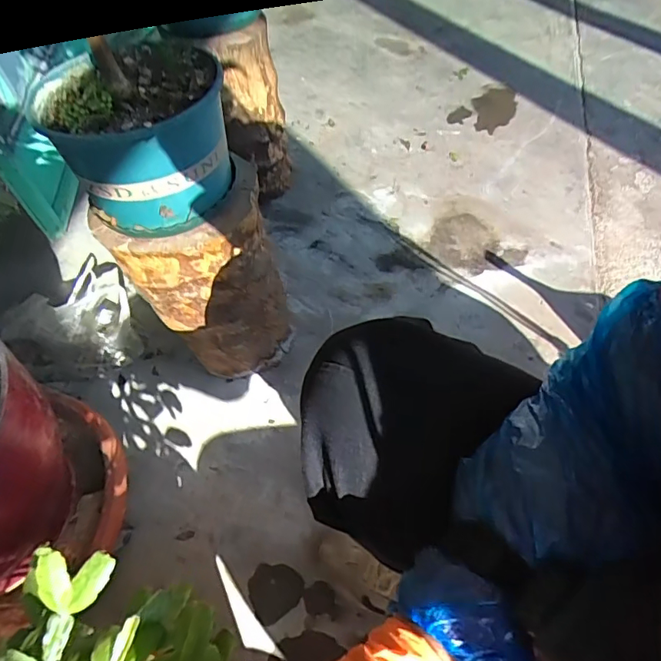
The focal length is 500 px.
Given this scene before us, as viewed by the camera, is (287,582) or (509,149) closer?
(287,582)

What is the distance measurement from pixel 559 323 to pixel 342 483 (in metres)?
0.64

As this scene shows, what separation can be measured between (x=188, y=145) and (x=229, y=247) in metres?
0.14

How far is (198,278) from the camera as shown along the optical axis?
0.64m

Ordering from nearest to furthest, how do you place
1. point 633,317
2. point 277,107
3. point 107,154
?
point 633,317 → point 107,154 → point 277,107

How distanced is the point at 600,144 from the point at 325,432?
42.81 inches

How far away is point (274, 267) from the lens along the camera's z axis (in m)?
0.74

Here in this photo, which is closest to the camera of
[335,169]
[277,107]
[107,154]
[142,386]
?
[107,154]

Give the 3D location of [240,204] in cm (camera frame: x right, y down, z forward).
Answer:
(-11.4, -16.0, 62.9)

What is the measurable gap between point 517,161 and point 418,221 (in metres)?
0.29

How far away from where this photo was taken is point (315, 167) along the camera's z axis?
1.10 m

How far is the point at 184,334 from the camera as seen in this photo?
73.7 centimetres

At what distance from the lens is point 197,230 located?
610 millimetres

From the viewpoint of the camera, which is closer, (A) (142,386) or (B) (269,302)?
(B) (269,302)

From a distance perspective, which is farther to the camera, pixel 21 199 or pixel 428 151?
pixel 428 151

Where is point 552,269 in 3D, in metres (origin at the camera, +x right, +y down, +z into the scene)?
(0.409, -0.113, 0.917)

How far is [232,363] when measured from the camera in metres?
0.81

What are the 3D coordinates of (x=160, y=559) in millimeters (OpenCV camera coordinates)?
(-231, 311, 675)

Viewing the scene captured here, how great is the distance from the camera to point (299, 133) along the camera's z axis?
1183 mm

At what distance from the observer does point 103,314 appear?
87.5cm

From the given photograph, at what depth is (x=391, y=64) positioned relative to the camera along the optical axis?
51.24 inches

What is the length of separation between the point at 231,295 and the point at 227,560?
0.36 m

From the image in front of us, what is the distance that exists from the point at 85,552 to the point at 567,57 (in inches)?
69.95
